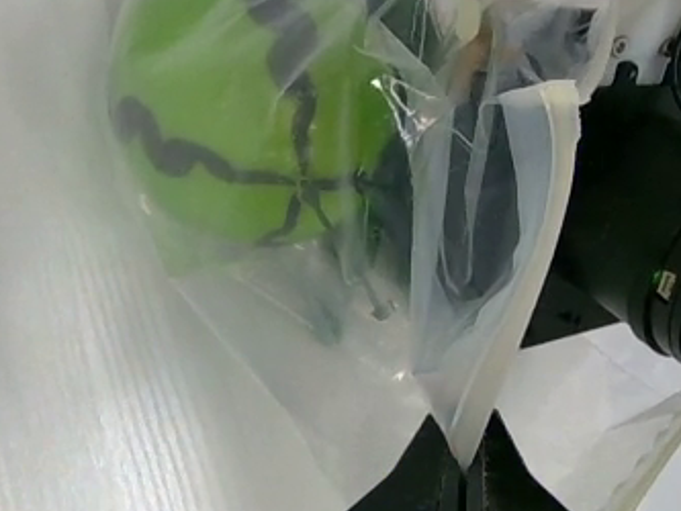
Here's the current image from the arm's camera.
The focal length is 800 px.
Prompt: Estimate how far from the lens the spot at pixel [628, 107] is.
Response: 20.1 cm.

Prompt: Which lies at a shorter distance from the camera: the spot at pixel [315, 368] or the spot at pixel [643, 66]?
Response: The spot at pixel [643, 66].

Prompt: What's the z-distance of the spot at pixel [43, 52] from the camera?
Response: 26.1 cm.

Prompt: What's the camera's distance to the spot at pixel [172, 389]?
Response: 27.4 cm.

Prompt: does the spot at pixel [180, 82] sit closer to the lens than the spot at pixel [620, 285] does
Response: No.

